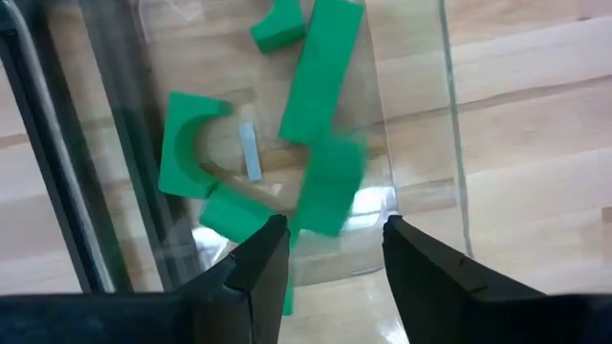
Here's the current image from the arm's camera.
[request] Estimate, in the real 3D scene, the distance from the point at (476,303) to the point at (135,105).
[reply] 8.2 inches
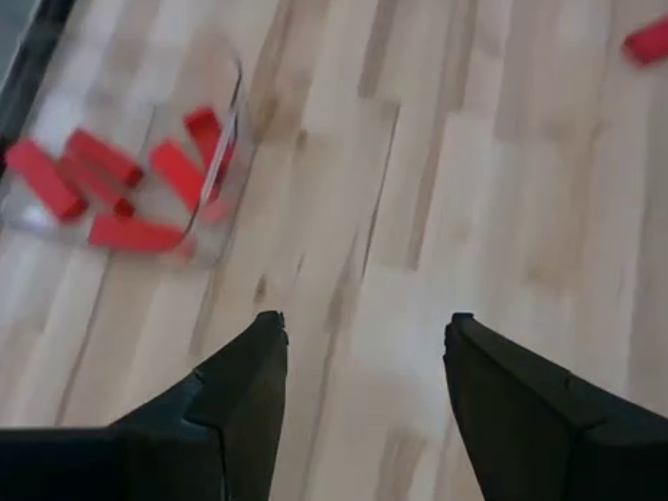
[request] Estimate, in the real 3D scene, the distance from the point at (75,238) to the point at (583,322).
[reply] 17.7 inches
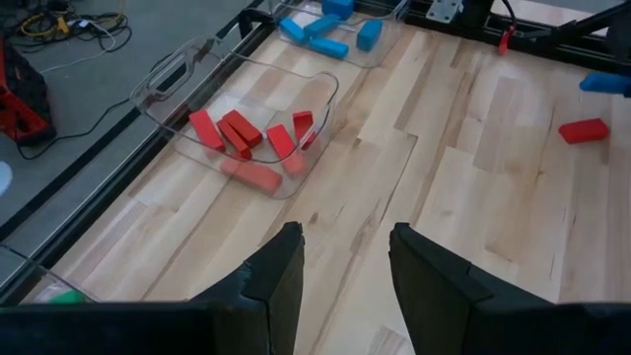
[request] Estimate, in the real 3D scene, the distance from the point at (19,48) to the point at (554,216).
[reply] 118.0 inches
